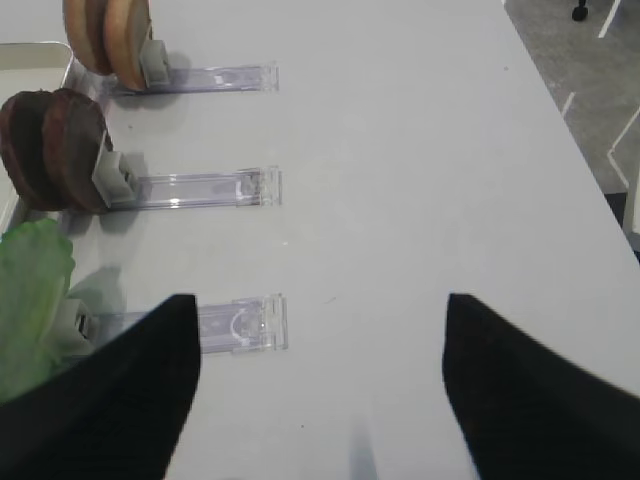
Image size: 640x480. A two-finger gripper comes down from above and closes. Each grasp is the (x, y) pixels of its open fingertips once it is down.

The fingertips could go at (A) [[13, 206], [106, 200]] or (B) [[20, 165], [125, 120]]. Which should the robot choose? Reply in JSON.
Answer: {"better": "B", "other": "misses"}

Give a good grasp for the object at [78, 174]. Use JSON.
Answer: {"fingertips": [[38, 143], [111, 136]]}

